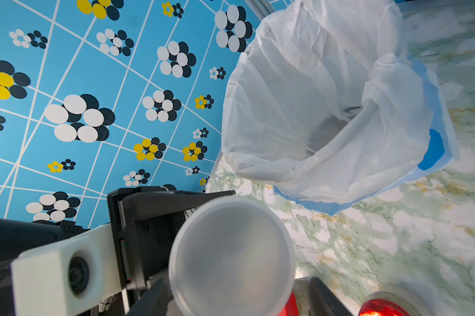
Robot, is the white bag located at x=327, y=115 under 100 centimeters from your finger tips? yes
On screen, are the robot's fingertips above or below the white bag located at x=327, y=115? below
